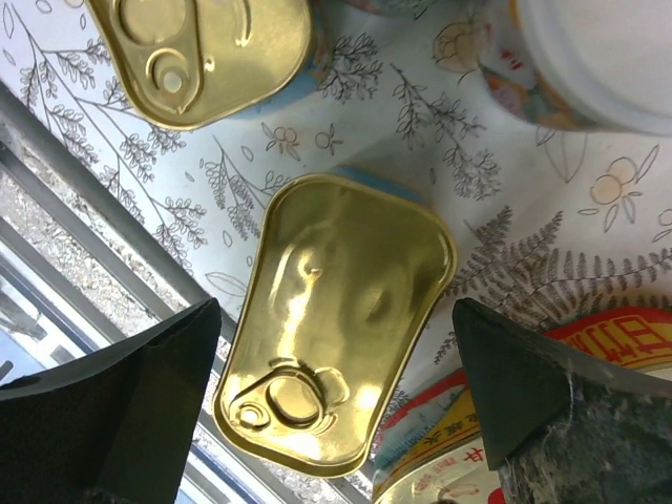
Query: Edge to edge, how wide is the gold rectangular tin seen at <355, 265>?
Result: I'd say 5.3 cm.
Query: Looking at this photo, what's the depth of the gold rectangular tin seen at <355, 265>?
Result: Roughly 11.8 cm from the viewpoint.
